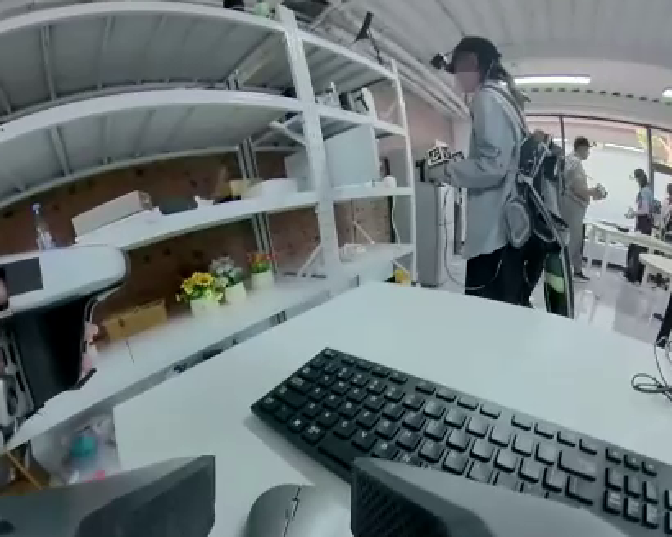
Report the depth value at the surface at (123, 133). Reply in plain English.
70.9 centimeters from the camera.
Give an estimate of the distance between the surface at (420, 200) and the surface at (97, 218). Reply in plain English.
Around 272.7 centimeters, point to point.
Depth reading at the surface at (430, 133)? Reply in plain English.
I'd say 369.4 centimeters.
